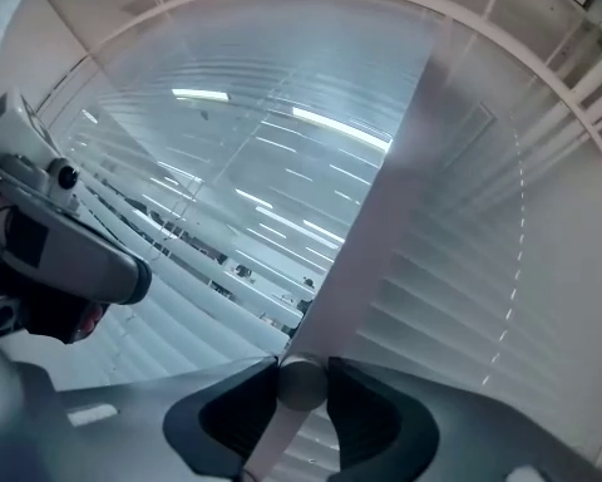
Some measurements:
please estimate depth for the tilt wand at [301, 388]
A. 88 mm B. 180 mm C. 43 mm D. 367 mm
A
The spot at pixel [287, 369] from the tilt wand at [301, 388], distance?
14 mm
The spot at pixel [468, 296] and the spot at pixel [287, 369]: which one is nearer to the camera?
A. the spot at pixel [468, 296] B. the spot at pixel [287, 369]
B
Which is closer to the camera if you compare the spot at pixel [354, 249] and the spot at pixel [258, 384]?
A. the spot at pixel [354, 249] B. the spot at pixel [258, 384]
B
